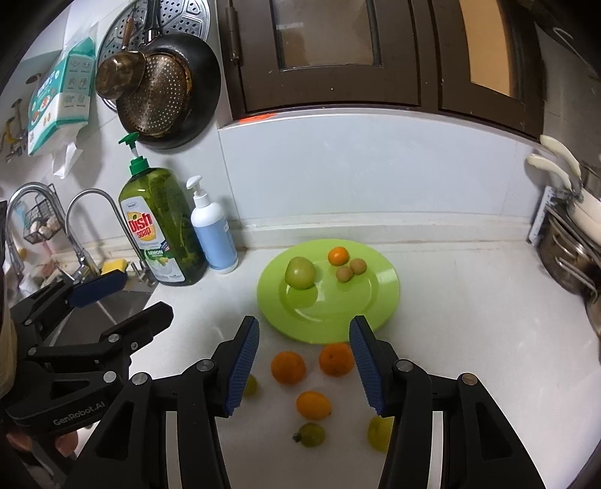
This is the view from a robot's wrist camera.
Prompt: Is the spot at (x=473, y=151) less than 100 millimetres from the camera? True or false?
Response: False.

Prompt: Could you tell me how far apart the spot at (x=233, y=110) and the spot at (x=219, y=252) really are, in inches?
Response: 11.0 inches.

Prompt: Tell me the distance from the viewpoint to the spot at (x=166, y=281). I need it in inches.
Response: 15.5 inches.

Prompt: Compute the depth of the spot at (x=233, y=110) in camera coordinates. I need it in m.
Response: 0.368 metres.

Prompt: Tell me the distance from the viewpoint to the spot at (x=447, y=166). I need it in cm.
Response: 34.5 centimetres.

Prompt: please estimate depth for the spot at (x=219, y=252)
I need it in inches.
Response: 15.3 inches.

